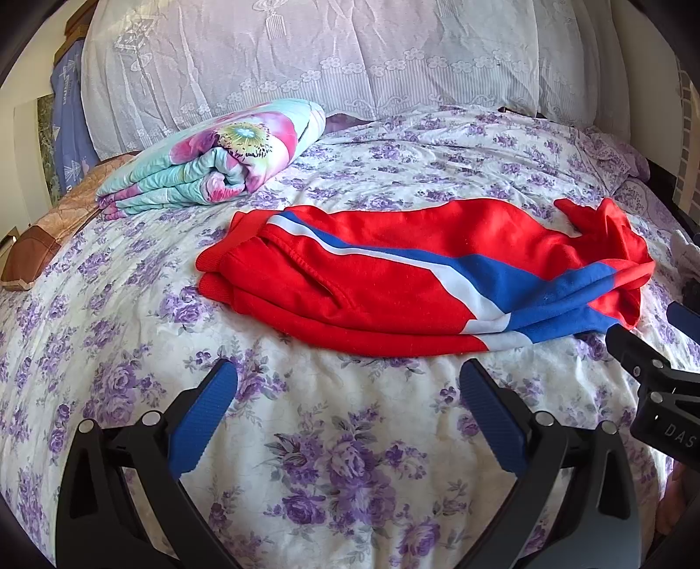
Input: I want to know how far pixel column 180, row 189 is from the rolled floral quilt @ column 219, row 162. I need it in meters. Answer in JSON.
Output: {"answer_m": 0.089}
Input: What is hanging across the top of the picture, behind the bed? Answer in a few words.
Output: A sheer white curtain
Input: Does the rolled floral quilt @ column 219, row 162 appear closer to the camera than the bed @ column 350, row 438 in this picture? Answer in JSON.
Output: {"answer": false}
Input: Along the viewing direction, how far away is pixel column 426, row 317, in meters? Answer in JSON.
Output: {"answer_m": 0.159}
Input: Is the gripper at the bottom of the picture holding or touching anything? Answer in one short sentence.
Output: No, the gripper is open with nothing between its fingers.
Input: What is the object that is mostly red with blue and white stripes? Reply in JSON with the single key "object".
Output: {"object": "folded garment"}
